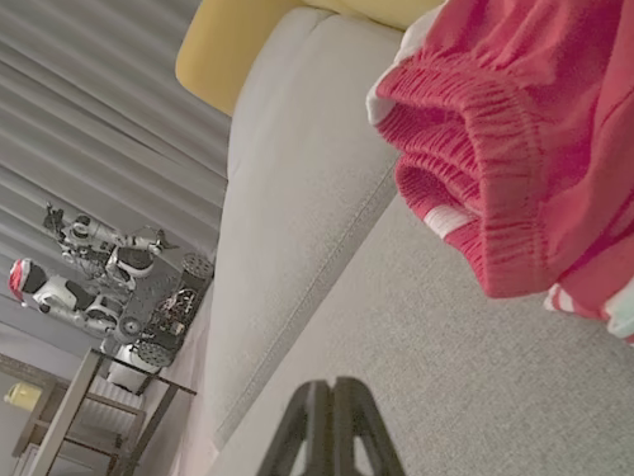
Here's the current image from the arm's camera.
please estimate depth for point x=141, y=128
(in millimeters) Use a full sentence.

From the viewpoint of this photo, point x=141, y=128 is 3854 mm away.

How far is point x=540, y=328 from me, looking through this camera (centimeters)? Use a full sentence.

Measured from the camera, point x=540, y=328 is 23 cm away.

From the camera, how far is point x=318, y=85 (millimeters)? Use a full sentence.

From the lens, point x=318, y=85 is about 1103 mm away.

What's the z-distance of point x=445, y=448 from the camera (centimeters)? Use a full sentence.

From the lens, point x=445, y=448 is about 24 cm away.

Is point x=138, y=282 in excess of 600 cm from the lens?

no

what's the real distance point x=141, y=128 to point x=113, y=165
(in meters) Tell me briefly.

Straight-line distance, point x=141, y=128 to point x=113, y=165: 0.28 m.

